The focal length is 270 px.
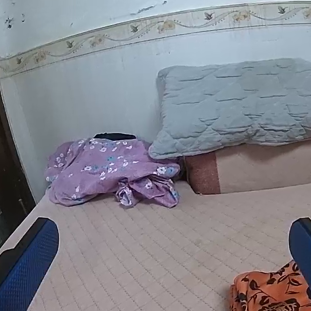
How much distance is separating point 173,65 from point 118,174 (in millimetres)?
514

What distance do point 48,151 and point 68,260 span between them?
2.660 ft

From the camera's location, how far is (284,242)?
56.3cm

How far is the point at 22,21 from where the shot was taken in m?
1.066

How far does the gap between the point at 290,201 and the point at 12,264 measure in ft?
2.519

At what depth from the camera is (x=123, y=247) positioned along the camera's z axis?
0.657 m

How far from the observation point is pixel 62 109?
1.207m

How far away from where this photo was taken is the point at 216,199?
798 millimetres

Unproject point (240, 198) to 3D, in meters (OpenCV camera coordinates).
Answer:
(0.251, 0.129, 0.777)

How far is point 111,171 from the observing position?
0.852 metres

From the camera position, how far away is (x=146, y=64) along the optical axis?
1064mm

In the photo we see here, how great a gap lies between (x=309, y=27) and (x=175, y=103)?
64.9 centimetres

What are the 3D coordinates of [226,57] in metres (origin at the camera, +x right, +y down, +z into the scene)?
(0.274, -0.382, 0.999)

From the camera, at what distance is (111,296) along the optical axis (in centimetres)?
50.2

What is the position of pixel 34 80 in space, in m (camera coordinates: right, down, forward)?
(-0.577, -0.344, 1.172)

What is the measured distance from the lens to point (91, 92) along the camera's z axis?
1.151 m

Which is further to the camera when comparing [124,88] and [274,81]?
[124,88]

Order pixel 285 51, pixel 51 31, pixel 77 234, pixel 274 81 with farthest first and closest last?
pixel 51 31 → pixel 285 51 → pixel 274 81 → pixel 77 234

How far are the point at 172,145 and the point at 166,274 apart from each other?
387 millimetres

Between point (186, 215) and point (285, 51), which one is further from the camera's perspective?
point (285, 51)

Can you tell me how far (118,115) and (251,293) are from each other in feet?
3.085

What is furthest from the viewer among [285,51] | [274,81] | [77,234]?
[285,51]
